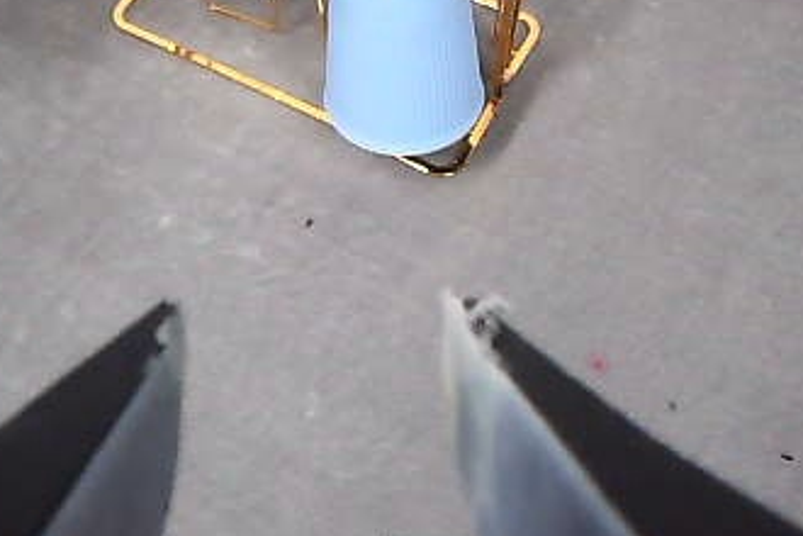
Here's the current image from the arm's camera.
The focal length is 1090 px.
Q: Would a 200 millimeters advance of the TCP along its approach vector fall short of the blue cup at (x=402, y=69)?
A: yes
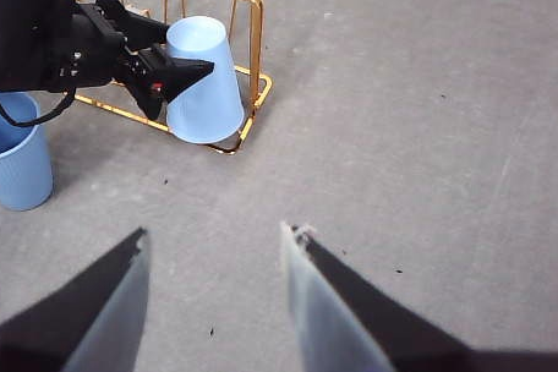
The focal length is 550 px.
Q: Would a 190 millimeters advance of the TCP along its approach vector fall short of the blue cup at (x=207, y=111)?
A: yes
